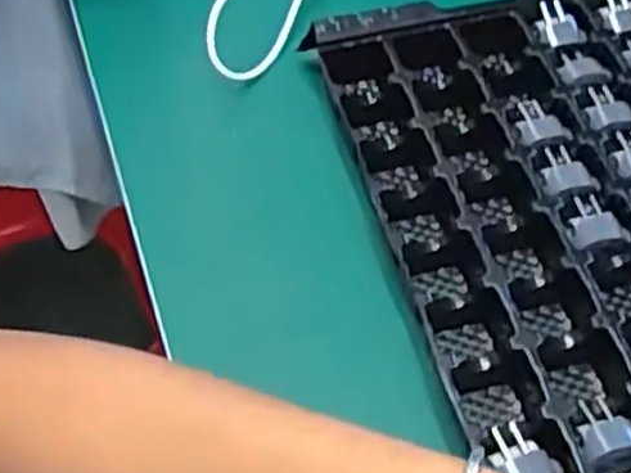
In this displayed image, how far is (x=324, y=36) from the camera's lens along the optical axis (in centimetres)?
47.8

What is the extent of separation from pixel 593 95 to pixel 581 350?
144 millimetres

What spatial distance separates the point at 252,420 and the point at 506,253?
17.0 centimetres

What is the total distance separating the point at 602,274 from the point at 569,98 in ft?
0.320

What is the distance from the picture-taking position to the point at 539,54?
1.548 ft

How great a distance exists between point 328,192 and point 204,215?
0.354 ft

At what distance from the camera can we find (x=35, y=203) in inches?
33.97

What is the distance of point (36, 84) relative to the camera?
2.262 feet

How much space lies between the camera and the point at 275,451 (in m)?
0.307

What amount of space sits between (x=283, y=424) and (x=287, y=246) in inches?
19.43

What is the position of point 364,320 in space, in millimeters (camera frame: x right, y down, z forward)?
(47, 79, 823)

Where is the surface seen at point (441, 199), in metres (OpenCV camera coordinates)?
(0.062, -0.017, 0.434)

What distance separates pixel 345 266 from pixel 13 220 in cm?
31.7

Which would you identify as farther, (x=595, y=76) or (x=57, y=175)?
(x=57, y=175)

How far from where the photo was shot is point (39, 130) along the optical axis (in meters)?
0.712

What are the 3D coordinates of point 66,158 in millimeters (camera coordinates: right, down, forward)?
(-194, -59, 726)

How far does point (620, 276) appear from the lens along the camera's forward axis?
0.406 meters

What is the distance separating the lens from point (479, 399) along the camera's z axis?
385mm

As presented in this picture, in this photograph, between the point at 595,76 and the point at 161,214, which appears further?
the point at 161,214

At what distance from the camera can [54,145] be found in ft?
2.361
